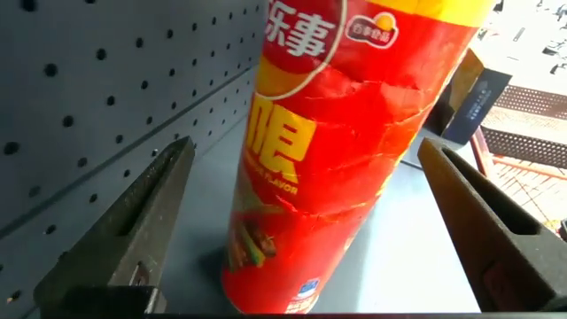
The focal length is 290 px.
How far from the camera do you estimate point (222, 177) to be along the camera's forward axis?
0.252 metres

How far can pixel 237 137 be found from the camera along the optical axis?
1.001ft

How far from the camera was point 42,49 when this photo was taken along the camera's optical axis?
109 mm

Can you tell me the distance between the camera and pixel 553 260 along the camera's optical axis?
70 mm

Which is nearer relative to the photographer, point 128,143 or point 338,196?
point 338,196

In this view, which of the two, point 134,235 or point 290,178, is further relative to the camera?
point 290,178

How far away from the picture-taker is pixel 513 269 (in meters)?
0.075

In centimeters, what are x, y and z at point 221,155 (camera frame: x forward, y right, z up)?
(27.5, -5.8, 0.8)

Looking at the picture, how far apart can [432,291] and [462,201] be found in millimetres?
138

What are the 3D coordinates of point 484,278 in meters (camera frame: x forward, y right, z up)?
(0.086, 0.060, -0.034)

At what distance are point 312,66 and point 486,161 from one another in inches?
15.33

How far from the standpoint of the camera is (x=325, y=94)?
8.1 cm

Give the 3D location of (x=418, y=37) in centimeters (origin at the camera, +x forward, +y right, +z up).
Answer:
(7.0, 3.3, 3.1)

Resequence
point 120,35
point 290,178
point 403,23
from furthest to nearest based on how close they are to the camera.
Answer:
point 120,35 > point 290,178 > point 403,23

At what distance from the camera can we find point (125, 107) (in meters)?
0.160

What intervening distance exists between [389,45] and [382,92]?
0.012m

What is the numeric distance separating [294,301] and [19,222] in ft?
0.418

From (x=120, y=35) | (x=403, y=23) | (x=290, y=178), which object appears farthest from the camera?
(x=120, y=35)

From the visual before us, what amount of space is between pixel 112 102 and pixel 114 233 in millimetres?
100

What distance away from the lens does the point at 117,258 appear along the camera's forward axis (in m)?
0.070

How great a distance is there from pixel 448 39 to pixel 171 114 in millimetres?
178

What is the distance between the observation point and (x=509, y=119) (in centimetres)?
82.8

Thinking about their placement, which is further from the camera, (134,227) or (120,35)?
(120,35)
